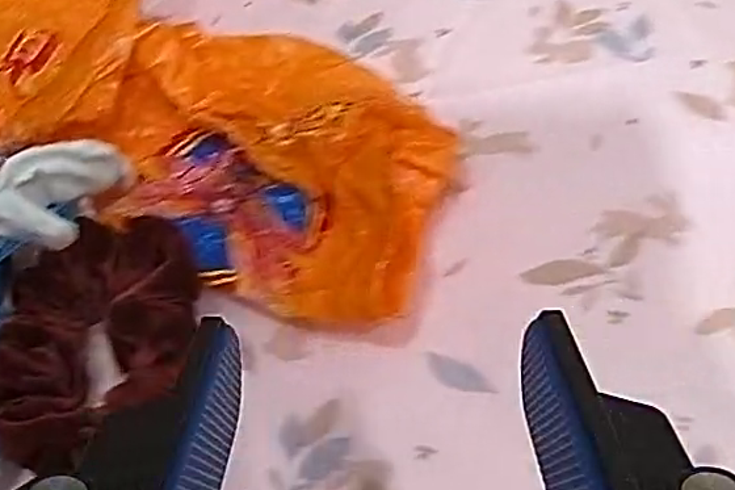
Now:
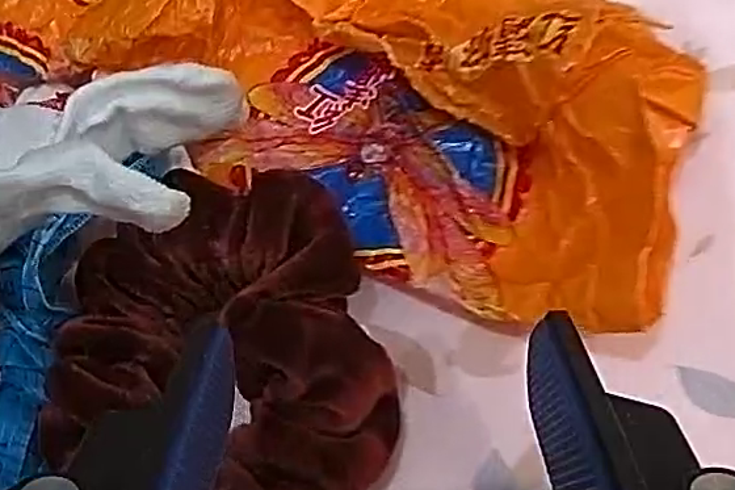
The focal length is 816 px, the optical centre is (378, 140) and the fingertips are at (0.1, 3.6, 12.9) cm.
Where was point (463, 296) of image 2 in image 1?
[270, 301]
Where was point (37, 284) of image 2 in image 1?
out of view
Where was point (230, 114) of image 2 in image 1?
[116, 176]
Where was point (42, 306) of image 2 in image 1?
out of view
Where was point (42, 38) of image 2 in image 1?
out of view
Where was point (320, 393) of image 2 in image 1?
[164, 362]
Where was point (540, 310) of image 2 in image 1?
[317, 309]
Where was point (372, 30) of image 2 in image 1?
[223, 116]
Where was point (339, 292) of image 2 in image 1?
[184, 297]
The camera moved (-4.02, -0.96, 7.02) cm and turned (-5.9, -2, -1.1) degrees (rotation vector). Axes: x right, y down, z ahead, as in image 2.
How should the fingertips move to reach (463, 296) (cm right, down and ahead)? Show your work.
Match in image 1: (270, 301)
Lens distortion: small
With the camera's turn undone = (270, 301) rotated by (5.9, 2, 1.1) degrees = (298, 213)
Parallax in x = 298 − 463 = -165 px
Pixels from centre = 298 − 378 = -80 px
Depth = (focal length × move right − pixels from centre × move ahead) ÷ parallax = (816 × (-4.02) − (-80) × 7.02) ÷ (-165) = (-3280.32 − (-561.6)) ÷ (-165) = -2718.72 ÷ (-165) = 16.5 cm
Right of the camera = (x − centre x) × depth ÷ focal length = (463 − 378) × 16.5 ÷ 816 = 1.7 cm
Down from the camera = (y − centre y) × depth ÷ focal length = (296 − 140) × 16.5 ÷ 816 = 3.2 cm
Offset = (right, down, depth) − fingertips = (1.7, 3.2, 16.5) − (0.1, 3.6, 12.9) = (1.6, -0.4, 3.6) cm
If I closed now, would that point be between the fingertips? no
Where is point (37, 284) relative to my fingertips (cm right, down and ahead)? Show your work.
Match in image 1: out of view, so can't triangulate
Estimated depth ≈ 15.6 cm
Right of the camera ≈ -7.0 cm
Down from the camera ≈ 3.0 cm
Offset = (right, down, depth) − fingertips = (-7.0, 3.0, 15.6) − (0.1, 3.6, 12.9) = (-7.1, -0.6, 2.7) cm
If I closed now, would that point be between the fingertips? no
